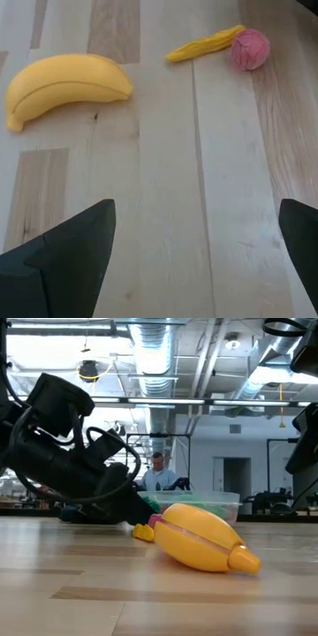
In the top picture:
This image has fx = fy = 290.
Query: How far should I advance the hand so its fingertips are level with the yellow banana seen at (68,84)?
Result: Around 11.0cm forward.
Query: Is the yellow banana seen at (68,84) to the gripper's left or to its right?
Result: The yellow banana seen at (68,84)? left.
